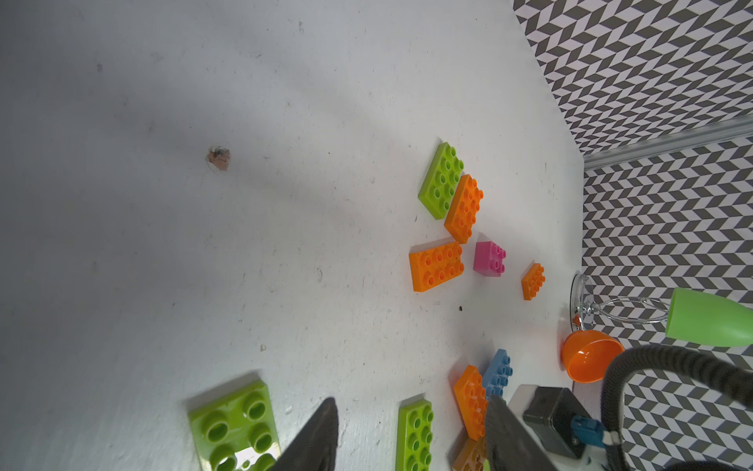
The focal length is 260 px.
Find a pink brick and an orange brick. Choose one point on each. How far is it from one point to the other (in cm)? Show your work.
Pink brick: at (490, 254), depth: about 29.4 cm
Orange brick: at (464, 208), depth: about 27.0 cm
Gap in the image plane: about 5.5 cm
Depth gap = 29.4 - 27.0 = 2.4 cm
Total distance = sqrt(gap in the image plane^2 + depth gap^2) = sqrt(5.5^2 + 2.4^2) = 6.0 cm
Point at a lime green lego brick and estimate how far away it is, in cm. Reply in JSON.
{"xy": [233, 429], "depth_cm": 12.5}
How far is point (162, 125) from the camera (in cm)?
11.7
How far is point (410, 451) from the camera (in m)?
0.212
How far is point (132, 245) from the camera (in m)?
0.109
